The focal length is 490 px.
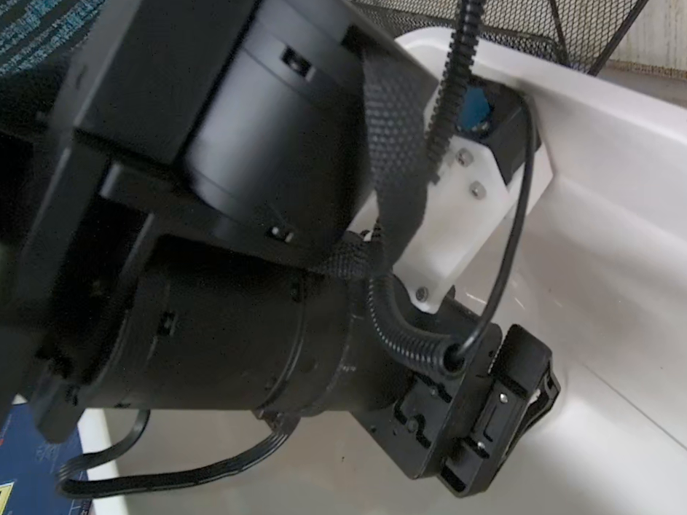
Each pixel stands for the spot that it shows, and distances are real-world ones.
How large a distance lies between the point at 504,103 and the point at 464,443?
5.27 inches

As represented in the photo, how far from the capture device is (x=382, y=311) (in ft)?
0.556

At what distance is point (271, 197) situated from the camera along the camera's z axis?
122mm

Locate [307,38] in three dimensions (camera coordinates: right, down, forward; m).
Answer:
(-0.006, -0.042, 0.109)

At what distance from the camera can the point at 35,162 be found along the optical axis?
0.419ft

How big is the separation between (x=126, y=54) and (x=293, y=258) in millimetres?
52

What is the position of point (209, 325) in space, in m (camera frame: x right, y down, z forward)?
(-0.033, 0.017, 0.141)

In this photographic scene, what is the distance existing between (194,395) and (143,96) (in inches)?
2.89

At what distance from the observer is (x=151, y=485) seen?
19.0cm

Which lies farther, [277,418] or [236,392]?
[277,418]

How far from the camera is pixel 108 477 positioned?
0.205 meters

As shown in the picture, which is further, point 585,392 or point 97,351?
point 585,392

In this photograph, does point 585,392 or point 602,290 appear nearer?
point 602,290

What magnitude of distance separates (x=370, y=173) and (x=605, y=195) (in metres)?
0.128

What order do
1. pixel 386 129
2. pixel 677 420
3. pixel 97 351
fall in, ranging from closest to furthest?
1. pixel 386 129
2. pixel 97 351
3. pixel 677 420

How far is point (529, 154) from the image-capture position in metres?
0.201

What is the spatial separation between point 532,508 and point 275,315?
0.202 meters

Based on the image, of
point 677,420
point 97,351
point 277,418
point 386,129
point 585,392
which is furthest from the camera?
point 585,392

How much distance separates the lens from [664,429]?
0.239m

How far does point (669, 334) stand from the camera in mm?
221

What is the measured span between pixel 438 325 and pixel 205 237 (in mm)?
97

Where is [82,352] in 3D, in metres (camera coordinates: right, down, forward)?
(-0.060, 0.022, 0.138)

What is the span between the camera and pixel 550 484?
0.852 feet
